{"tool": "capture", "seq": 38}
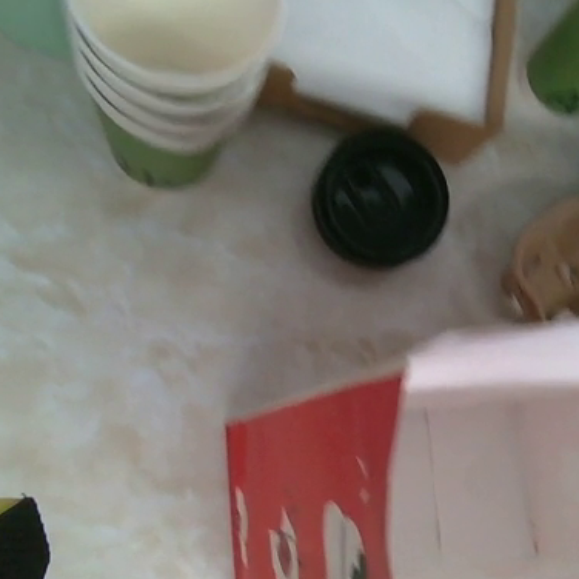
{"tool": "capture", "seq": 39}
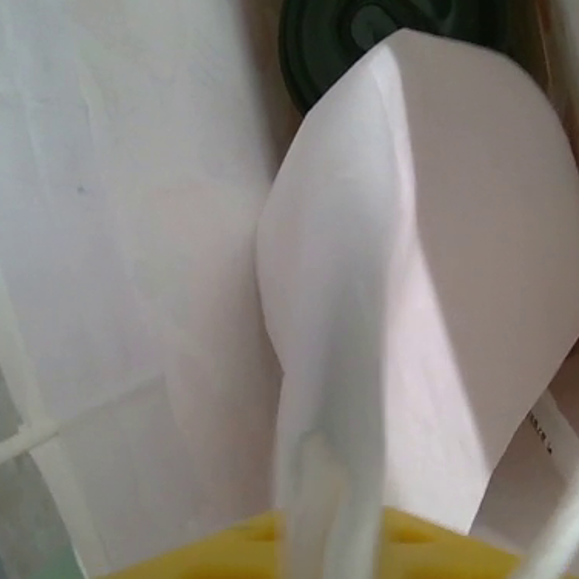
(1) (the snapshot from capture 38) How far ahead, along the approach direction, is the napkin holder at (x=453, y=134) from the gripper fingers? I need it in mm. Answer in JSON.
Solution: {"value_mm": 358}
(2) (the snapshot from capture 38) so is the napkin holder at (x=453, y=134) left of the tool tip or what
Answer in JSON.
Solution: {"value": false}
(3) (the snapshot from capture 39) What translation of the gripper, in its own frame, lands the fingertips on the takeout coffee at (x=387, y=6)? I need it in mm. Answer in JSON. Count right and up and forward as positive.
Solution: {"right_mm": 15, "up_mm": 76, "forward_mm": 169}
